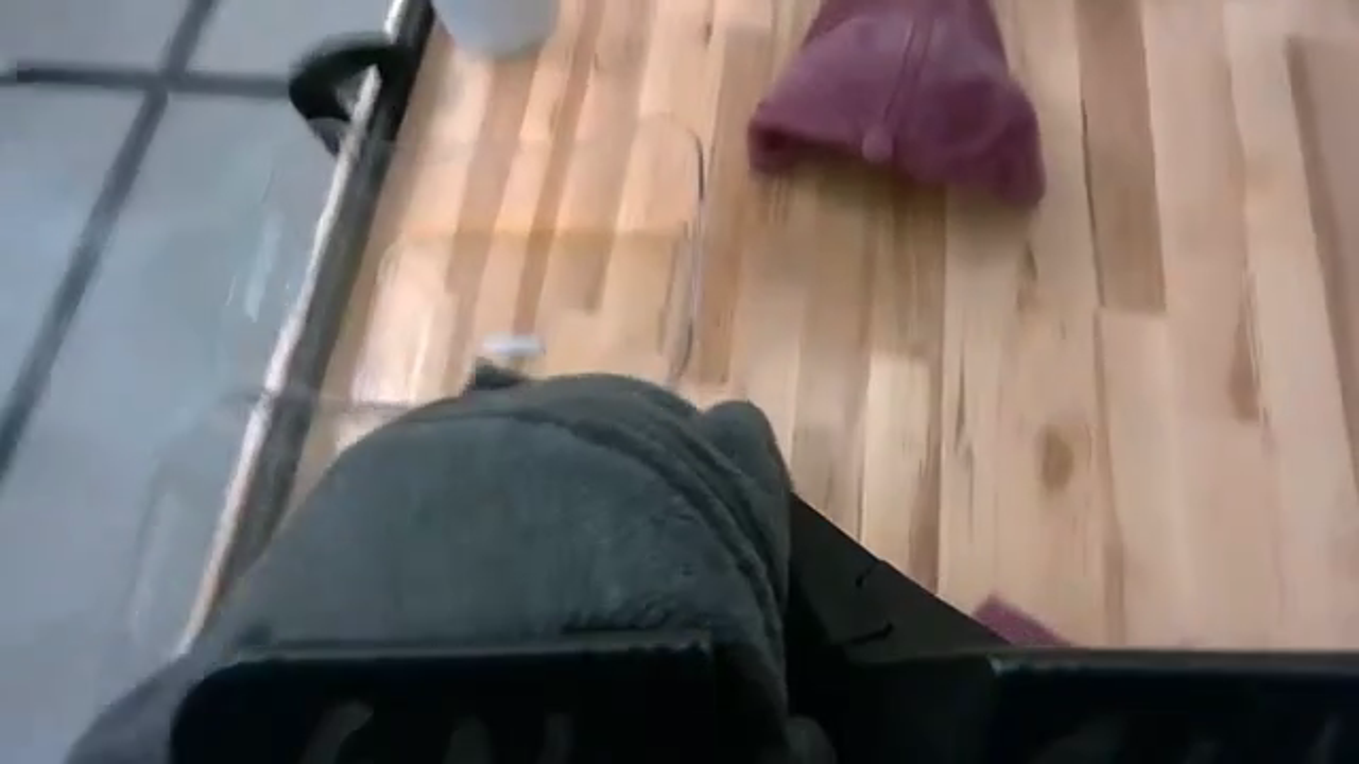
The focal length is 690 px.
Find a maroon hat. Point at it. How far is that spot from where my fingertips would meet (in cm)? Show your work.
Where the fingertips would meet: pixel (748, 507), depth ~ 11.0 cm
Maroon hat: pixel (899, 94), depth ~ 38.2 cm
Forward = object depth - fingertip depth = 38.2 - 11.0 = 27.2 cm
Right of the fingertips ~ 11.0 cm
Down from the fingertips ~ -18.3 cm
Distance = sqrt(forward**2 + right**2 + down**2) = sqrt(27.2**2 + 11.0**2 + (-18.3)**2) = 34.6 cm
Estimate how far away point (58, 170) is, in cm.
172.1
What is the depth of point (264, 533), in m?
0.427
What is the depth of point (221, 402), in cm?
46.9
